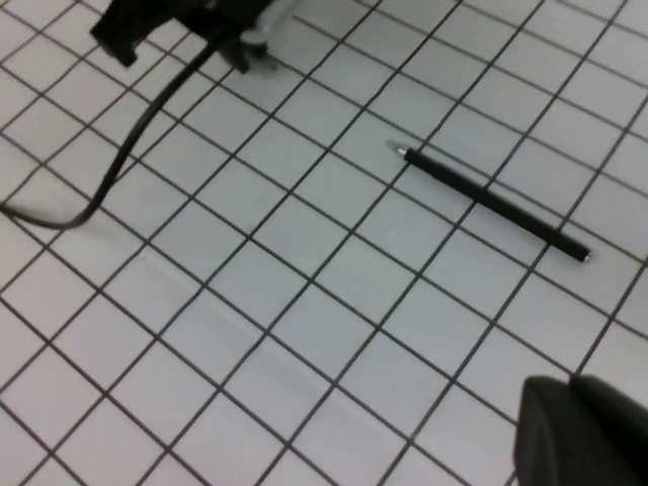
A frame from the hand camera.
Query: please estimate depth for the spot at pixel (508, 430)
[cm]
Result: That's 32.7 cm.
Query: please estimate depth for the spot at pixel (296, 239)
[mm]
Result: Maybe 378 mm.
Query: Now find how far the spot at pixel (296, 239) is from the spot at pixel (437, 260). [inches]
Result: My estimate is 3.4 in.
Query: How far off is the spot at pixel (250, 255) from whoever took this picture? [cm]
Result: Close to 37.5 cm.
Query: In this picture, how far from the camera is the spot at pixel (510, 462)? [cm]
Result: Depth: 32.1 cm.
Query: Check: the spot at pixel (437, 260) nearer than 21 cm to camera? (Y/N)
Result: N.
